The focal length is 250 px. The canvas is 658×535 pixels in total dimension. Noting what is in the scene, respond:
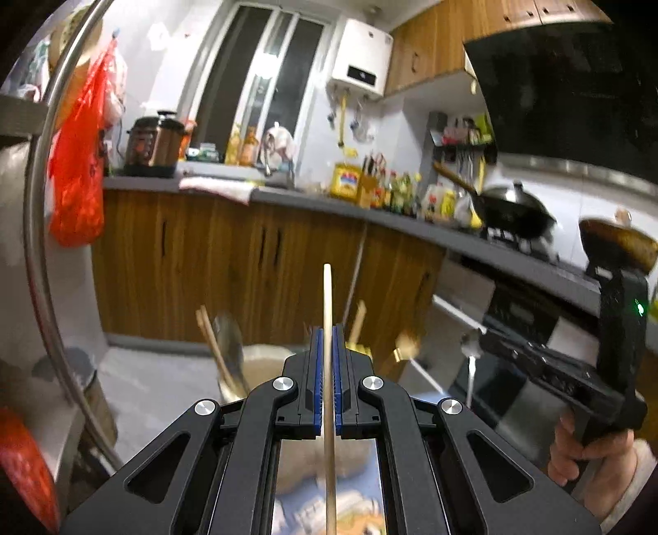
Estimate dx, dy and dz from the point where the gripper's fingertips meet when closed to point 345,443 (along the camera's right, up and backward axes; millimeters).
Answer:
(16, -132, -77)

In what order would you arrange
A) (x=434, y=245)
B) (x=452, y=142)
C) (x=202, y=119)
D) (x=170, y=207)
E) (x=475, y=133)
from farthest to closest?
(x=202, y=119) → (x=452, y=142) → (x=475, y=133) → (x=170, y=207) → (x=434, y=245)

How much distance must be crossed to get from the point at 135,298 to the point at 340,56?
5.519ft

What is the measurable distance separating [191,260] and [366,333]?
0.769 metres

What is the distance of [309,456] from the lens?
0.202m

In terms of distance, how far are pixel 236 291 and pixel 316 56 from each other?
169.1 centimetres

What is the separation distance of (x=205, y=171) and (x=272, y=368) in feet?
4.547

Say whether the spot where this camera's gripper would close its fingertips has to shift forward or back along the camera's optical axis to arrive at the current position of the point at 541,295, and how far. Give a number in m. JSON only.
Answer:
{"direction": "forward", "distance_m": 0.264}

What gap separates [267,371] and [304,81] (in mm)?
1860

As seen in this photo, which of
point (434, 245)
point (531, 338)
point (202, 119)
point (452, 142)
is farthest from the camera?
point (202, 119)

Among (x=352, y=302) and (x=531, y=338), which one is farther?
(x=352, y=302)

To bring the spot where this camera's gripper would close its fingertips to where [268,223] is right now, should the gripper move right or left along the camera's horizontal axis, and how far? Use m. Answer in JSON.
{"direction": "left", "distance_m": 0.238}

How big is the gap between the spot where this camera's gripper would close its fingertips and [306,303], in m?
1.014

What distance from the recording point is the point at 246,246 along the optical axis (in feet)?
3.126

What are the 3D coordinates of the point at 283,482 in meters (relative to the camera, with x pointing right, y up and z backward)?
(-0.049, -0.226, -0.200)

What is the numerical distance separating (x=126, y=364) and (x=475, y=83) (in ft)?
6.597

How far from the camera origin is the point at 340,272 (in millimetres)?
1137

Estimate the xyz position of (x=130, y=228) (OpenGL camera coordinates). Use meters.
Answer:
(-0.773, 0.170, -0.751)

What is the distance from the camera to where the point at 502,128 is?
0.806m

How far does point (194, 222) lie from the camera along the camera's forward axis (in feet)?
2.788

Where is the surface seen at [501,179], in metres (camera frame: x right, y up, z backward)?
(0.843, 0.454, -0.974)

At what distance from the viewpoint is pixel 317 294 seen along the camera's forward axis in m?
1.136

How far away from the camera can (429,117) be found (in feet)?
4.325

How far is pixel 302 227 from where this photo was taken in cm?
100.7

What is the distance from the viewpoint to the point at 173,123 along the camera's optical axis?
2.601 ft

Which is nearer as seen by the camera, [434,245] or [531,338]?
[531,338]

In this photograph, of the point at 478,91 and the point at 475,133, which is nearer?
the point at 478,91
